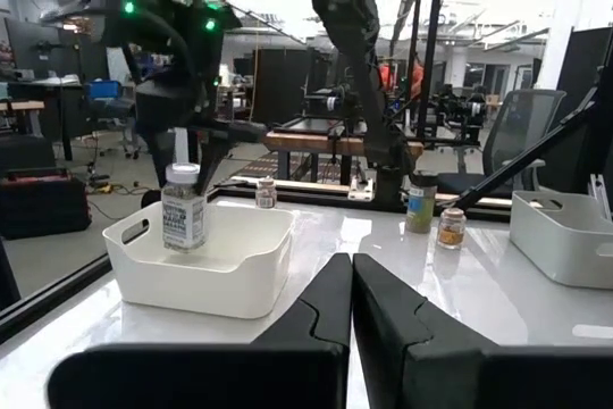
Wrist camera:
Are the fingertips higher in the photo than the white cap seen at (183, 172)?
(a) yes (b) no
b
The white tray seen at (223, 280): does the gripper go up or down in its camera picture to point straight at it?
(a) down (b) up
a
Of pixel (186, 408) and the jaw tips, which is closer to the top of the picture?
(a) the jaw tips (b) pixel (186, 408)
a
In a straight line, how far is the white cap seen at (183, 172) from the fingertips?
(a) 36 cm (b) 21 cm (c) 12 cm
a
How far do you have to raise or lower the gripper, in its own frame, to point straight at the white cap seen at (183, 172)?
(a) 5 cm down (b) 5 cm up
a
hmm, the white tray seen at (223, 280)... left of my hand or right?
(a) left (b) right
a
